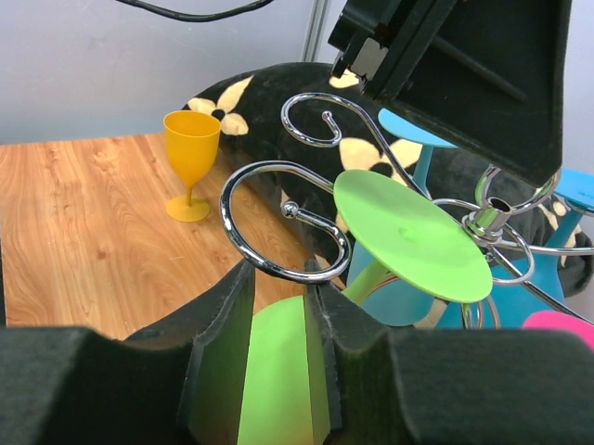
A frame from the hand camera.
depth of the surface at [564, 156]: 541 mm
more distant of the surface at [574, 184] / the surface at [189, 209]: The surface at [189, 209]
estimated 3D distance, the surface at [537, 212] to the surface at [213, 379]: 490 mm
